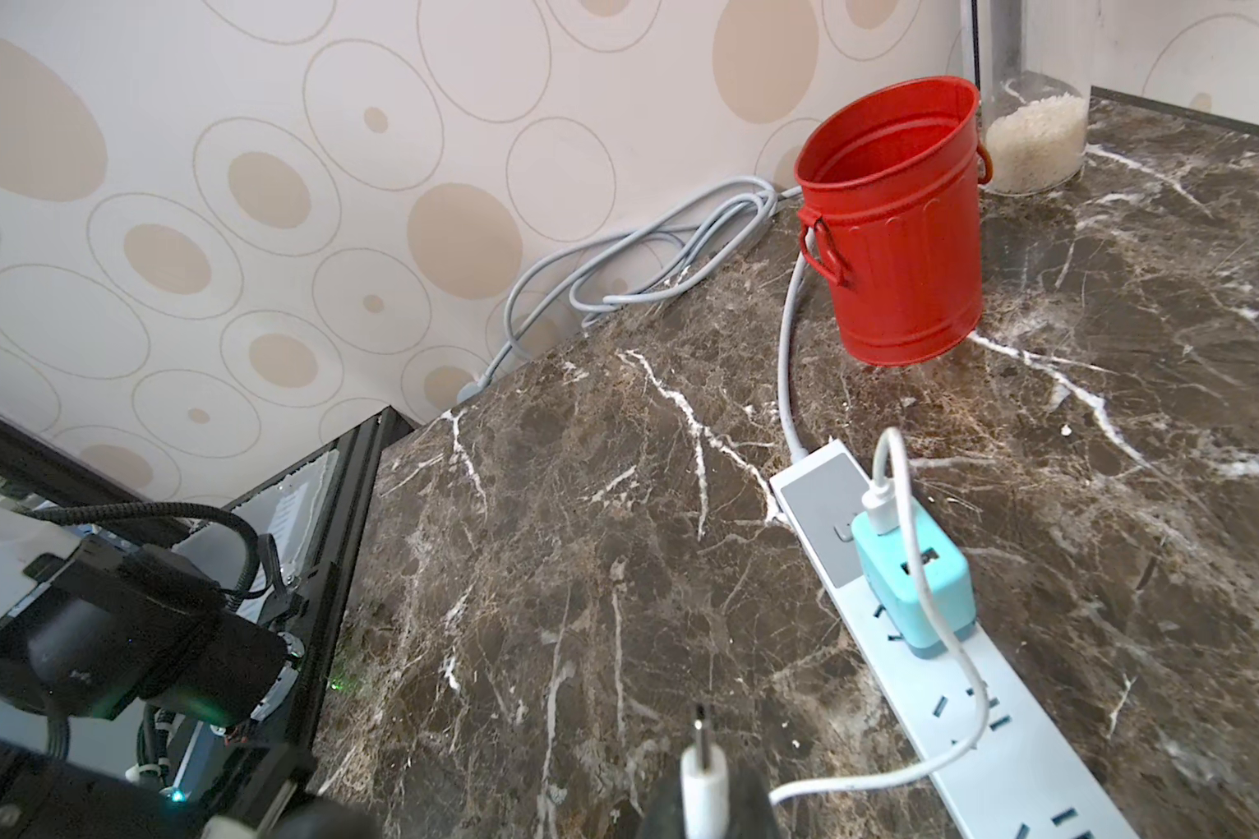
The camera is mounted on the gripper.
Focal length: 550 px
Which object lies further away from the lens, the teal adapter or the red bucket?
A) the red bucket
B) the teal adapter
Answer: A
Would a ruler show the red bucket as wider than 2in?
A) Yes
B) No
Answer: A
